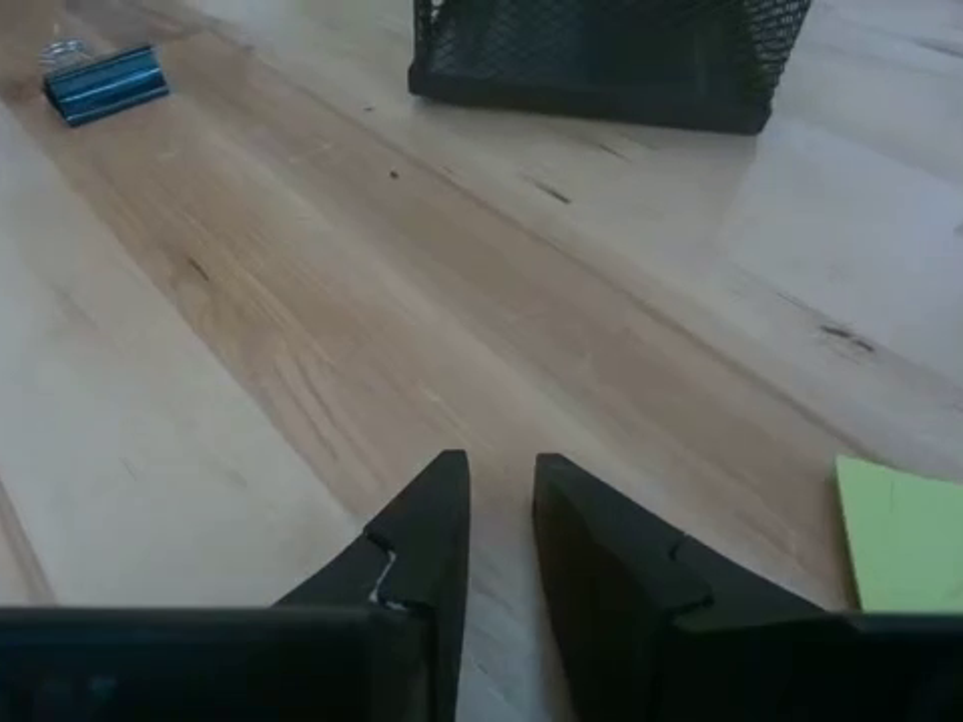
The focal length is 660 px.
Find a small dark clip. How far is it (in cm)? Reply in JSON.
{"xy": [93, 89], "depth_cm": 19.8}
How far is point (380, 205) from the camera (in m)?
0.169
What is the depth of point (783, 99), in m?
0.202
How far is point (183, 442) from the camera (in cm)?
12.2
